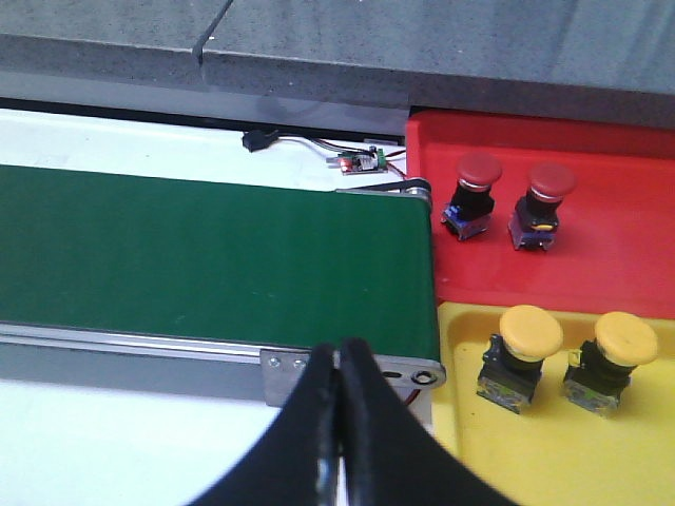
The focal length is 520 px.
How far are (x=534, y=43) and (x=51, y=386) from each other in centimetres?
55.5

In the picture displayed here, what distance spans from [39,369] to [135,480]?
0.118 metres

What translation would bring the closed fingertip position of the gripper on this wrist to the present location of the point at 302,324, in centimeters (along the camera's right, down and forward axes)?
(-2.3, 2.1, 21.2)

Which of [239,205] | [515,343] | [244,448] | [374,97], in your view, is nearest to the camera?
[515,343]

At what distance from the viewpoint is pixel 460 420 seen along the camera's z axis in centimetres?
35.9

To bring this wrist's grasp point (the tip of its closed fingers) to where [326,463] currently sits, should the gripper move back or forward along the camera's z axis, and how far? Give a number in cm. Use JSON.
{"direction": "back", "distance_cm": 4.7}

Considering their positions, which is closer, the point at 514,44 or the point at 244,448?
the point at 244,448

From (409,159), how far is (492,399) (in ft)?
0.790

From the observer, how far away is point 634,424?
0.359 meters

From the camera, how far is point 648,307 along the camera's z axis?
0.400m

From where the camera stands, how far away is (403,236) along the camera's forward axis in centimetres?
38.5

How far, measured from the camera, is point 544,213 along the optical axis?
43.4 centimetres

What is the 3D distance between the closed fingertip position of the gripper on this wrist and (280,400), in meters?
0.253

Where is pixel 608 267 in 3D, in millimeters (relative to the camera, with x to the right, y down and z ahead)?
(237, 23, 454)

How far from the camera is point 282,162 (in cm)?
55.7

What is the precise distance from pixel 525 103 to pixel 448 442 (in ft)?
1.150

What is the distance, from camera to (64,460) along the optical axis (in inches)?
13.19

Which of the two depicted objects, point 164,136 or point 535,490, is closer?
point 535,490

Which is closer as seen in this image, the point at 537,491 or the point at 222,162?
the point at 537,491

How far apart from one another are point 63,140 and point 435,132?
0.406 metres

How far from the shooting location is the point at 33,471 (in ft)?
1.080

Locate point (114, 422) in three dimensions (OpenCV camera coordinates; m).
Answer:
(-0.148, 0.122, 0.353)

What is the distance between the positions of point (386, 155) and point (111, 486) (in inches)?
15.52

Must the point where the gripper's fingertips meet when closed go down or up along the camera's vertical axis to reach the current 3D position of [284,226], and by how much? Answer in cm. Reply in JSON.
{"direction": "up", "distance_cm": 4.3}

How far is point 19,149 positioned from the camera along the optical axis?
0.562 meters

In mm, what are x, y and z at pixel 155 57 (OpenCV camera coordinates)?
(-181, -187, 532)

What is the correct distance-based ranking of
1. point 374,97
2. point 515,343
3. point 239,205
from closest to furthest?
point 515,343 → point 239,205 → point 374,97
